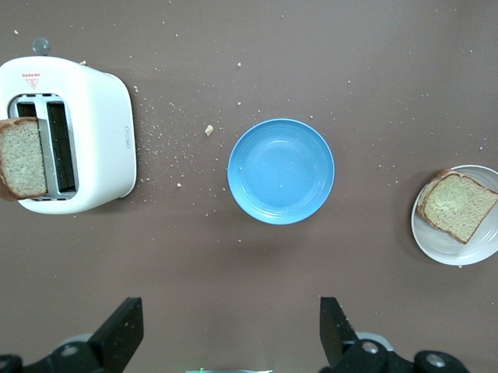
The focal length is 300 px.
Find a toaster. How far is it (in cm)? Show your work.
Pixel: (80, 104)
Edge pixels: (61, 58), (75, 212)
Span in pixels = sqrt((75 - 61)**2 + (212 - 58)**2) = 155 px
Physical span ~ 21.5 cm
Depth = focal length * physical span / span in pixels = 300 * 21.5 / 155 = 41.6 cm
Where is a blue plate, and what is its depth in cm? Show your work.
Pixel: (281, 163)
Edge pixels: (228, 171), (334, 171)
Span in pixels = 334 - 228 = 106 px
Physical span ~ 19.7 cm
Depth = focal length * physical span / span in pixels = 300 * 19.7 / 106 = 55.8 cm
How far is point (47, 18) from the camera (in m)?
0.541
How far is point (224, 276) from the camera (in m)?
0.624
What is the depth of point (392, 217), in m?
0.594
